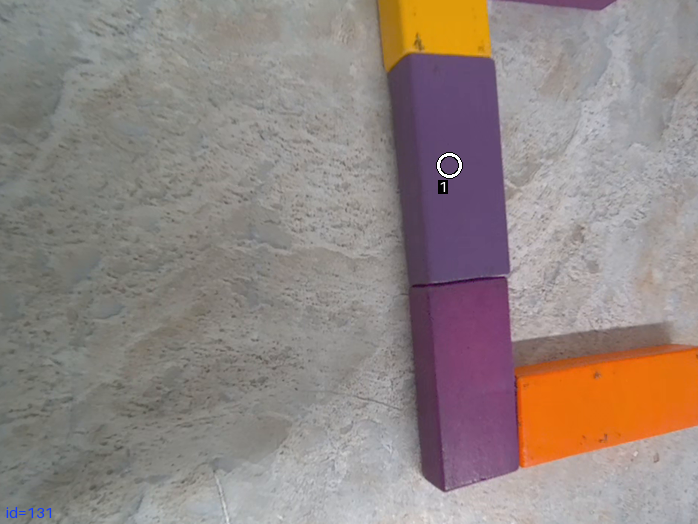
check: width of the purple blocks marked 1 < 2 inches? Yes.
